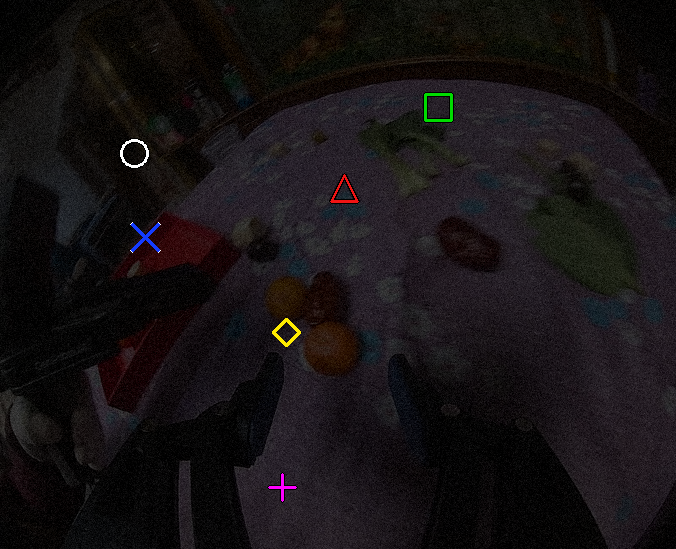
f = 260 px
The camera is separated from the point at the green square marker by 33.2 cm.
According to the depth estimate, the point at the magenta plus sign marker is 12.8 cm from the camera.
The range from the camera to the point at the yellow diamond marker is 19.3 cm.
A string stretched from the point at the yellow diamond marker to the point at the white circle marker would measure 563.5 cm.
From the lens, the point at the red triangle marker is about 26.7 cm away.
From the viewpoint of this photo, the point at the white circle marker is 335.9 cm away.
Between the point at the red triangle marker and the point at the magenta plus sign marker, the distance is 27.8 cm.
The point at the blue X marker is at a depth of 35.5 cm.
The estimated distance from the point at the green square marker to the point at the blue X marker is 54.8 cm.
